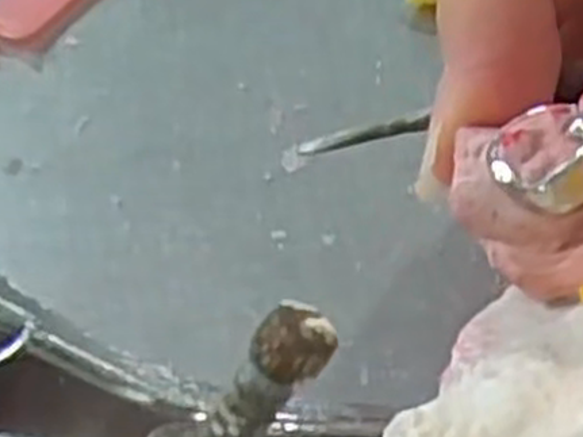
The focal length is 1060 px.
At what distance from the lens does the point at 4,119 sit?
185 mm

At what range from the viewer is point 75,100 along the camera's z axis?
0.601 feet

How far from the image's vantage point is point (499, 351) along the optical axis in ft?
0.351

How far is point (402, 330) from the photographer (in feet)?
0.507

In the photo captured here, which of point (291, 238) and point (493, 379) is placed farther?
point (291, 238)

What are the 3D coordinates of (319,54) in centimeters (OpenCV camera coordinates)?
(0.5, -2.7, 18.1)

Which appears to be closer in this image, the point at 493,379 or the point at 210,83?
the point at 493,379

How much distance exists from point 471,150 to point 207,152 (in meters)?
0.070

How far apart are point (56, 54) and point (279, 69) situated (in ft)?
0.119

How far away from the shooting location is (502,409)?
100 millimetres

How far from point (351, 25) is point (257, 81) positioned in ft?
0.061

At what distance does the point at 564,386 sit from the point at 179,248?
0.079 metres

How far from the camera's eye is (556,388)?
10.1cm

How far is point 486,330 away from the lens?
0.110m

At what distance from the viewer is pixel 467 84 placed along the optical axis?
0.116 m

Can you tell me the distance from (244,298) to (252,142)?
0.088ft

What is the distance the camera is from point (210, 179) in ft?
0.565

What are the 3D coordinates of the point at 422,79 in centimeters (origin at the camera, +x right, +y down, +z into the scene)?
(2.1, -2.2, 17.4)

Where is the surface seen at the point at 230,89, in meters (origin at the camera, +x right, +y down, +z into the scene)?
(-0.009, -0.020, 0.180)

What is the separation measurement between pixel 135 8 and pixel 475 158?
0.313 ft
